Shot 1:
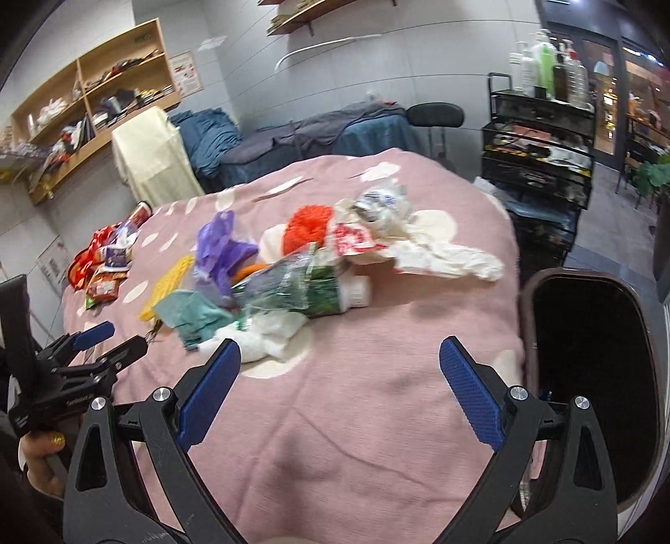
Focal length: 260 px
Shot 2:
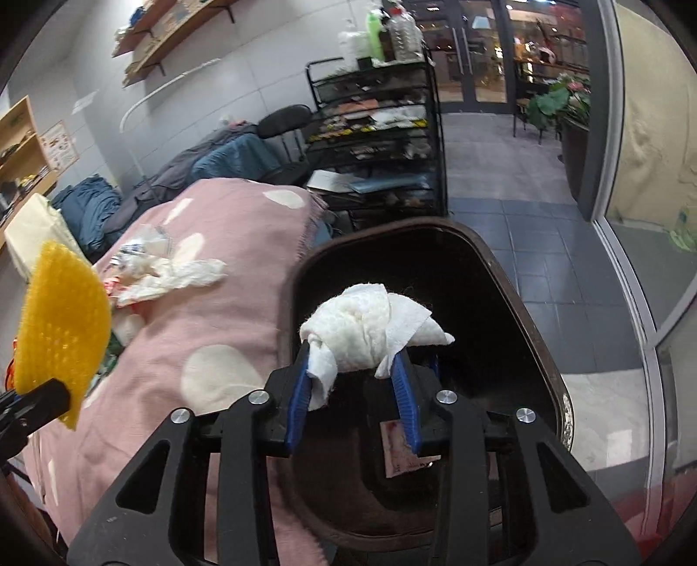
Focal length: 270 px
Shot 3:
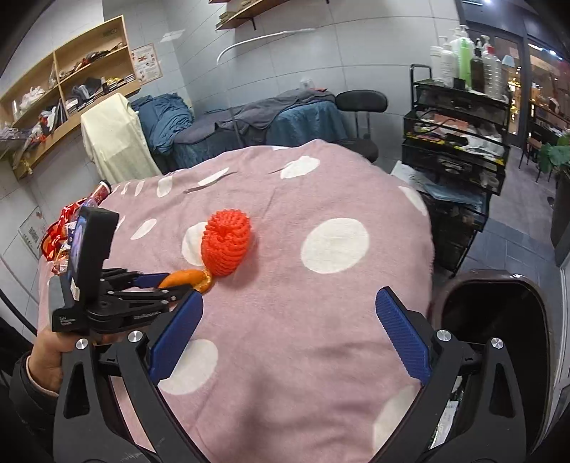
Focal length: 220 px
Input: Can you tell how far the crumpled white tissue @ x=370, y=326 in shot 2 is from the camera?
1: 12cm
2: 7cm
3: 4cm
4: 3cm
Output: 1
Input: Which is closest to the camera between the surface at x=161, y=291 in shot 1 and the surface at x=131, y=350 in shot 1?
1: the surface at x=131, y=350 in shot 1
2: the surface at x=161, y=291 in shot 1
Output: 1
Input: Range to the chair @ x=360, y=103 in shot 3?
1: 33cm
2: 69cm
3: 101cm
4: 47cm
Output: 3
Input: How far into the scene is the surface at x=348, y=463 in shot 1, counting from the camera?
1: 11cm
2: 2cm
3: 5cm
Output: 1
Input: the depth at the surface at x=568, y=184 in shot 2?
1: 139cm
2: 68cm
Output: 1
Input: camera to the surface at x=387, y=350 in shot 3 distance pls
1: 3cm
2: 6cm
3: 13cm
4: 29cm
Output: 3
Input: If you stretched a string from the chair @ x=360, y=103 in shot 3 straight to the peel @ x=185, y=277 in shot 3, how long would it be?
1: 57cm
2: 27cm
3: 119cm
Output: 3
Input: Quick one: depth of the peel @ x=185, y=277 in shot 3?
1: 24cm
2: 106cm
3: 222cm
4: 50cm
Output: 1
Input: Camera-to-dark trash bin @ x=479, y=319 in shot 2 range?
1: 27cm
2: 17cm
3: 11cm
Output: 1
